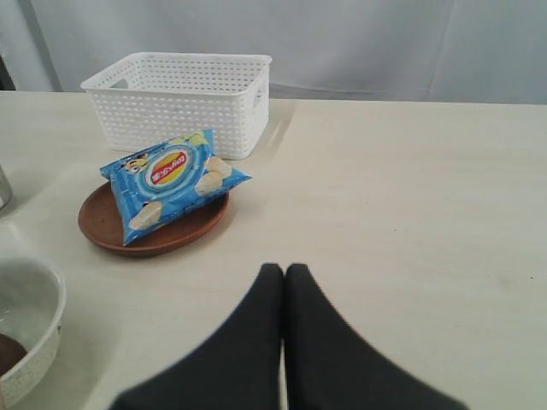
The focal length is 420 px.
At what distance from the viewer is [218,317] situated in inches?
12.93

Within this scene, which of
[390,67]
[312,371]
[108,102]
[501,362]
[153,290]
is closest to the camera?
[312,371]

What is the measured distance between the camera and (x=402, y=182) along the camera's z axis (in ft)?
1.54

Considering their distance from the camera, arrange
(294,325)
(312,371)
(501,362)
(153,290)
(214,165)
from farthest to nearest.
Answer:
(214,165) → (153,290) → (501,362) → (294,325) → (312,371)

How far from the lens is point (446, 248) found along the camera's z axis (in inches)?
14.98

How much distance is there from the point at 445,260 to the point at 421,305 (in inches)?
2.31

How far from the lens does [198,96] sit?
47.9cm

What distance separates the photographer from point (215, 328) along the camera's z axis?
32.0cm

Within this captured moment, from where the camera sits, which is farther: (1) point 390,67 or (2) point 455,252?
(1) point 390,67

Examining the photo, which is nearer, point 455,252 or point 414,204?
point 455,252

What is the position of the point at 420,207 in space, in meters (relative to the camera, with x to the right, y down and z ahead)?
(0.151, 0.020, 0.431)

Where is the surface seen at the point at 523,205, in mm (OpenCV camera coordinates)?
(250, 18, 424)

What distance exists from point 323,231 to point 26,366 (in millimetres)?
257

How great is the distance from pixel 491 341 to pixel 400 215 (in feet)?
0.48

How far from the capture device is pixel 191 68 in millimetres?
617

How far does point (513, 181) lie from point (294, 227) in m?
0.25

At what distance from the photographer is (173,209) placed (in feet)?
1.29

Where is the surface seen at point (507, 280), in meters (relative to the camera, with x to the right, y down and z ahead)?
(0.191, 0.076, 0.346)

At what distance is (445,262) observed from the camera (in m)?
0.37

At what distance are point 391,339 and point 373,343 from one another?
0.52 inches

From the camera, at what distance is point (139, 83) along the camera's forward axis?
630 millimetres

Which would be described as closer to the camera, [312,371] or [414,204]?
[312,371]

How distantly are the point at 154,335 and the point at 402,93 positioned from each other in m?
0.86
